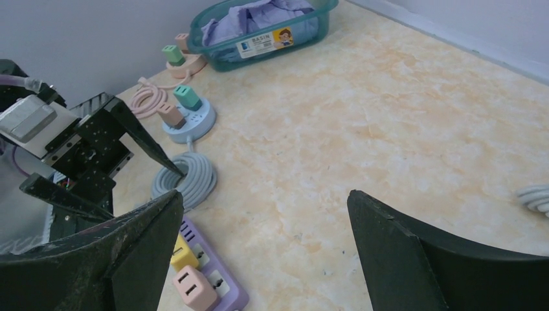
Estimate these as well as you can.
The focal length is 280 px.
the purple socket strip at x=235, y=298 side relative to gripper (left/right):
Left
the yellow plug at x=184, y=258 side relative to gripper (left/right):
Left
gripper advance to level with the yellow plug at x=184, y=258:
1.5 in
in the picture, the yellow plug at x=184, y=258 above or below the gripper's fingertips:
Below
